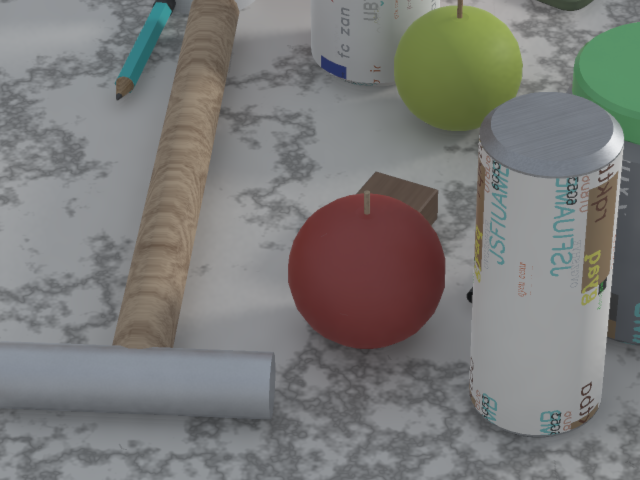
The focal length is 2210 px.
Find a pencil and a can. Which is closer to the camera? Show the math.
Pencil: at (143, 47), depth: about 109.0 cm
Can: at (543, 261), depth: about 81.7 cm
Depths: 81.7 < 109.0
Closer: can
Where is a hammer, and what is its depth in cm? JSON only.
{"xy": [158, 278], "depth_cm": 91.9}
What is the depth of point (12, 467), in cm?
86.5
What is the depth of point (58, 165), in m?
1.03
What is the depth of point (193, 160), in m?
0.99
